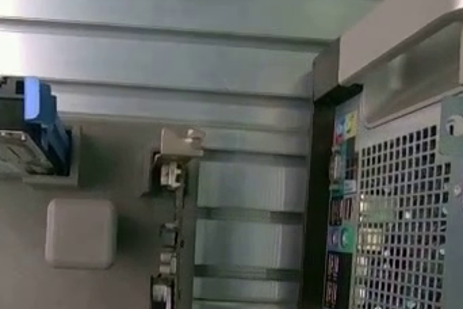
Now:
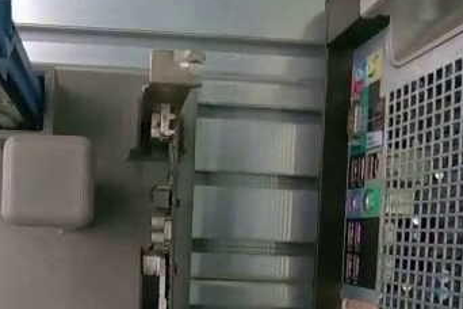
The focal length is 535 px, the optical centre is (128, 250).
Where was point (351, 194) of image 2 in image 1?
[331, 230]
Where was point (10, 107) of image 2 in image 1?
[45, 162]
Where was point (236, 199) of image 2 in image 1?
[233, 231]
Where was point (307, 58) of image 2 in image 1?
[296, 110]
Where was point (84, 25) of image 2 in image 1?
[104, 80]
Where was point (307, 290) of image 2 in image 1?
out of view
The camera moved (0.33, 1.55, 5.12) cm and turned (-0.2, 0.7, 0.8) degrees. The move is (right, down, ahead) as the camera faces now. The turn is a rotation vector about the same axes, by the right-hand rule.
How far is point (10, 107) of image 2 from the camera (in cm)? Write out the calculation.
Match in image 1: (45, 162)
Lens distortion: small
Corrected for the turn = (45, 162) rotated by (0.2, -0.7, -0.8) degrees = (37, 161)
Shift in y = 161 - 107 = 54 px
Pixels from centre = 161 - 250 = -89 px
Depth = (focal length · move down - pixels from centre · move ahead) / shift = (535 · 1.55 - (-89) · 5.12) / 54 = (829.25 - (-455.68)) / 54 = 1284.93 / 54 = 23.8 cm
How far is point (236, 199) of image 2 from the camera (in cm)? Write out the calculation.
Match in image 1: (233, 231)
Lens distortion: small
Corrected for the turn = (233, 231) rotated by (0.2, -0.7, -0.8) degrees = (226, 228)
Shift in y = 228 - 199 = 29 px
Pixels from centre = 228 - 250 = -22 px
Depth = (focal length · move down - pixels from centre · move ahead) / shift = (535 · 1.55 - (-22) · 5.12) / 29 = (829.25 - (-112.64)) / 29 = 941.89 / 29 = 32.5 cm
